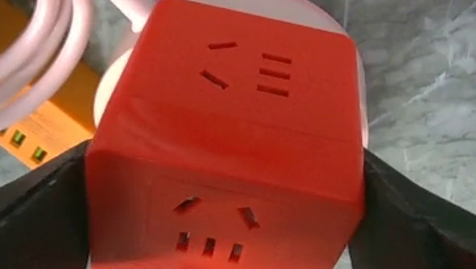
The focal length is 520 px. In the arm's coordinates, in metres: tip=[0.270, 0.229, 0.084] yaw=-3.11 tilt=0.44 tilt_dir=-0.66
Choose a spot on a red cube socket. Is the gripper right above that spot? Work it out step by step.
Red cube socket: at (225, 182)
Going straight down, the gripper lands at: (218, 154)
Error right in the picture ≈ 0.015 m
Error up in the picture ≈ 0.024 m (measured parallel to the ground, though from here the point appears below the landing spot)
Picture right, in the arm's axes = (cos(yaw), sin(yaw)) = (cos(-3.11), sin(-3.11)) = (-1.000, -0.032)
Picture up, in the arm's axes = (-sin(yaw), cos(yaw)) = (0.032, -1.000)
Move = error right × picture right + error up × picture up = 0.015 × (-1.000, -0.032) + 0.024 × (0.032, -1.000) = (-0.014, -0.024) m
New position = tip + move = (0.270, 0.229) + (-0.014, -0.024) = (0.256, 0.205) m
Length of the move = √((-0.014)² + (-0.024)²) = 0.028 m
Lined up (within 0.02 m)? 0.028 ≥ 0.02, so no
